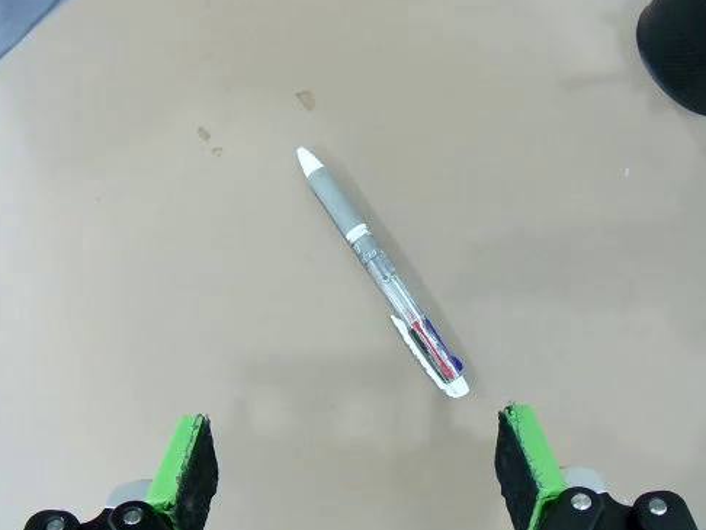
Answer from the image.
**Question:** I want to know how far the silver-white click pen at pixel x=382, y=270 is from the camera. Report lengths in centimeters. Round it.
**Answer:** approximately 24 centimeters

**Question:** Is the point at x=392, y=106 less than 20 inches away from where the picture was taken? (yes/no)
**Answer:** yes

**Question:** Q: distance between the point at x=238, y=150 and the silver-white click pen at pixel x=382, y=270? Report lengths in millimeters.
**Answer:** approximately 98 millimeters

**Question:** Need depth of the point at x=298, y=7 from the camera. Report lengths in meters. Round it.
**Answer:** approximately 0.27 meters

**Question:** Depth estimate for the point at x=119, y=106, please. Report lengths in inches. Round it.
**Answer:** approximately 11 inches

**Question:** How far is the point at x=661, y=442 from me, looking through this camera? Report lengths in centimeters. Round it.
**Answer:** approximately 22 centimeters

